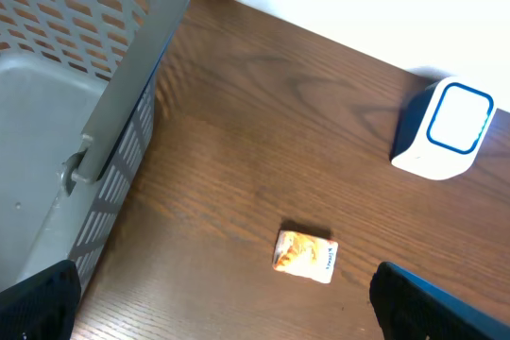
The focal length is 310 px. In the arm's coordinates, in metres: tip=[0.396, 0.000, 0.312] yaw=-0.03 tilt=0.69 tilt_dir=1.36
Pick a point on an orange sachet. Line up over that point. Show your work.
Orange sachet: pixel (305, 257)
Going straight down, the gripper lands at: (187, 249)
Offset right in the picture ≈ 0.148 m
Offset up in the picture ≈ -0.009 m
Picture right, in the arm's axes = (cos(yaw), sin(yaw)) = (cos(-0.03), sin(-0.03)) = (1.000, -0.030)
Picture up, in the arm's axes = (-sin(yaw), cos(yaw)) = (0.030, 1.000)
Move = offset right * picture right + offset up * picture up = 0.148 * (1.000, -0.030) + (-0.009) * (0.030, 1.000) = (0.148, -0.013) m
Target = tip + move = (0.396, 0.000) + (0.148, -0.013) = (0.544, -0.013) m
Length of the move = sqrt(0.148^2 + (-0.013)^2) = 0.149 m
Lined up before the move (within 0.02 m)? 0.149 >= 0.02, so no
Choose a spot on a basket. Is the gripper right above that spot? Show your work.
Basket: pixel (4, 142)
Going straight down, the gripper lands at: (187, 249)
Offset right in the picture ≈ -0.237 m
Offset up in the picture ≈ 0.132 m
Picture right, in the arm's axes = (cos(yaw), sin(yaw)) = (cos(-0.03), sin(-0.03)) = (1.000, -0.030)
Picture up, in the arm's axes = (-sin(yaw), cos(yaw)) = (0.030, 1.000)
Move = offset right * picture right + offset up * picture up = -0.237 * (1.000, -0.030) + 0.132 * (0.030, 1.000) = (-0.233, 0.139) m
Target = tip + move = (0.396, 0.000) + (-0.233, 0.139) = (0.163, 0.139) m
Length of the move = sqrt((-0.233)^2 + 0.139^2) = 0.271 m
Lined up (within 0.02 m)? 0.271 >= 0.02, so no
